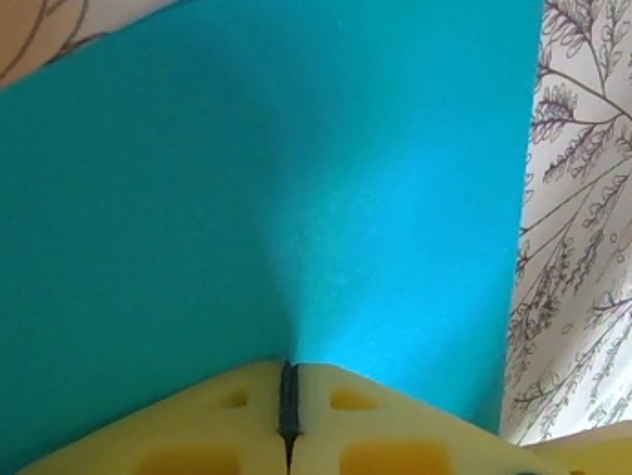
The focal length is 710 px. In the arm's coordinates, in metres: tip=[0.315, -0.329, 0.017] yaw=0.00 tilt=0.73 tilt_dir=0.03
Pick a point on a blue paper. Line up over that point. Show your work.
Blue paper: at (273, 172)
Going straight down, the gripper lands at: (277, 391)
Error right in the picture ≈ -0.002 m
Error up in the picture ≈ 0.035 m
Picture right, in the arm's axes = (cos(yaw), sin(yaw)) = (cos(0.00), sin(0.00)) = (1.000, 0.000)
Picture up, in the arm's axes = (-sin(yaw), cos(yaw)) = (0.000, 1.000)
Move = error right × picture right + error up × picture up = -0.002 × (1.000, 0.000) + 0.035 × (0.000, 1.000) = (-0.002, 0.035) m
New position = tip + move = (0.315, -0.329) + (-0.002, 0.035) = (0.313, -0.294) m
Length of the move = √((-0.002)² + 0.035²) = 0.035 m
Lined up before the move (within 0.02 m)? 0.035 ≥ 0.02, so no
